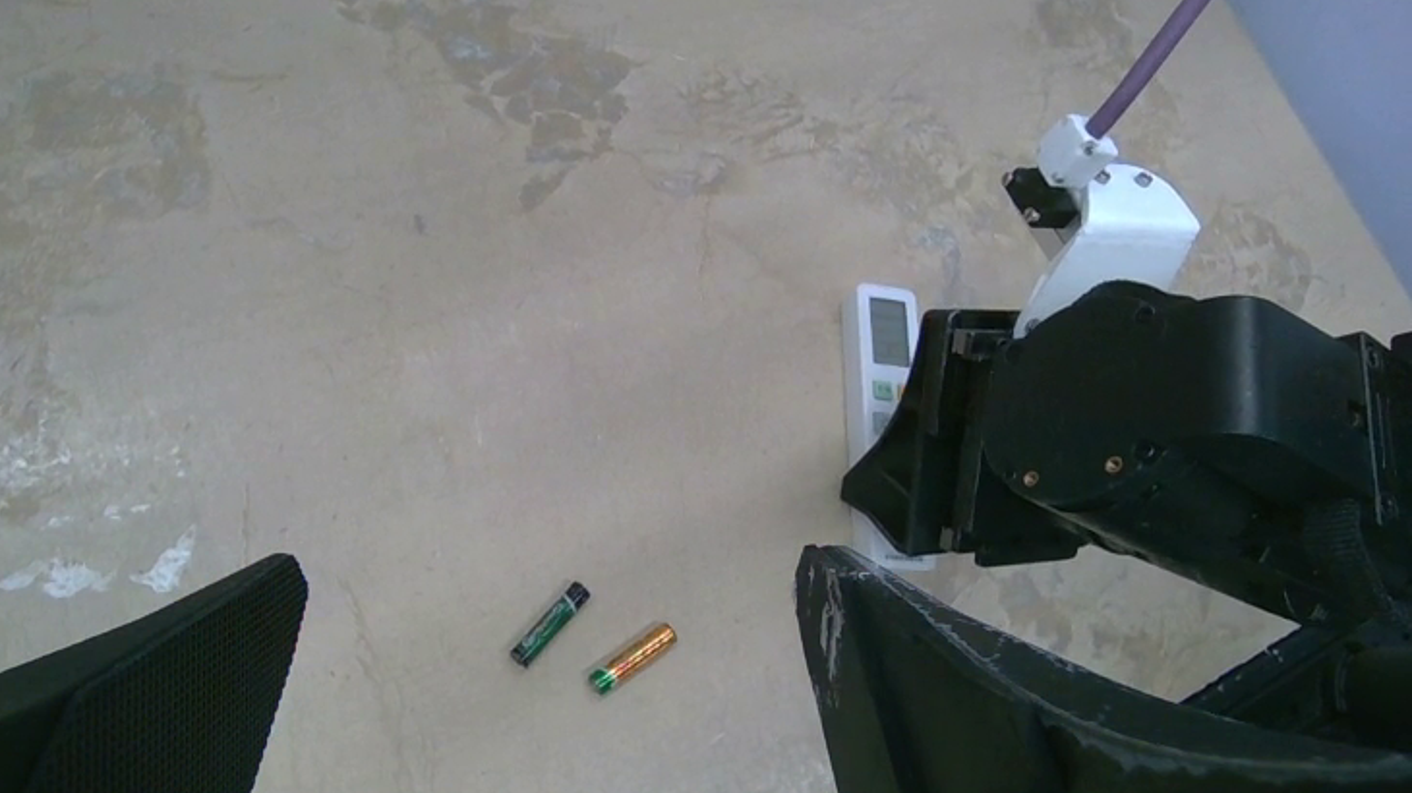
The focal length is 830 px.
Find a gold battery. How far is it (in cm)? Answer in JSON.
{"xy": [656, 639], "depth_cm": 37.1}
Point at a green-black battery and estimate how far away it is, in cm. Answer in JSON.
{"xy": [571, 600], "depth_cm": 36.7}
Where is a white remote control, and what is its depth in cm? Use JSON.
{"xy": [879, 310], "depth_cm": 44.2}
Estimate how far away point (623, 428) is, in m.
0.403
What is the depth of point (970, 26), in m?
0.538
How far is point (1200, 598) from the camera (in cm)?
45.8
